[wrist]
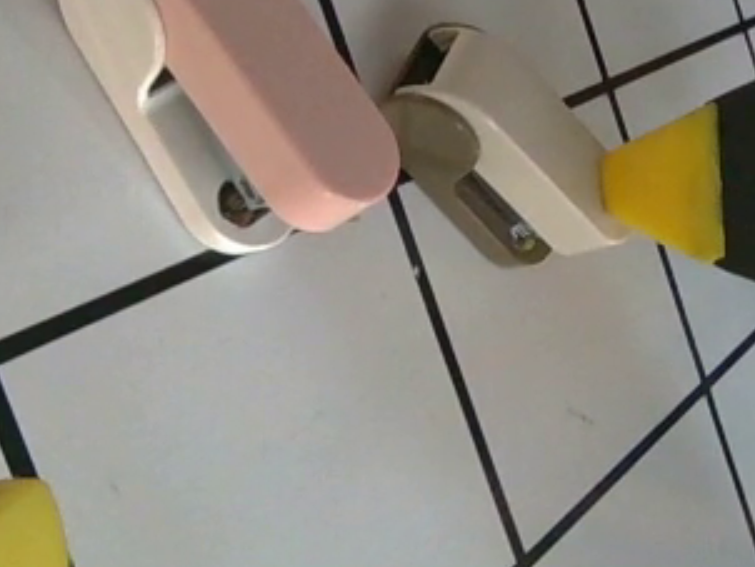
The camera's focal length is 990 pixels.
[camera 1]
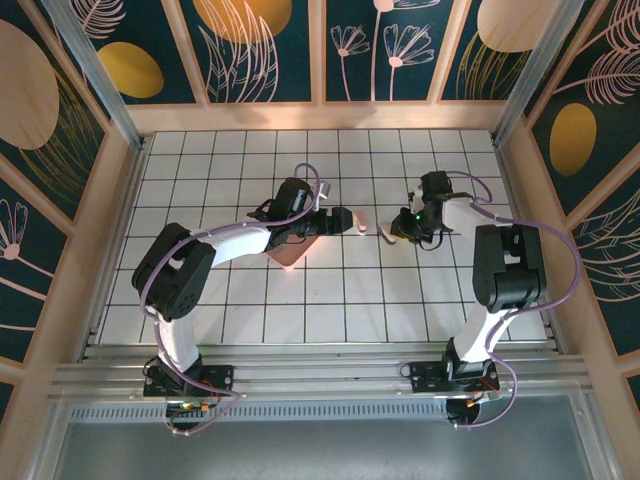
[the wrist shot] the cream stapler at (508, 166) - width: 39mm.
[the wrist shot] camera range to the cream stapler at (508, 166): 226mm.
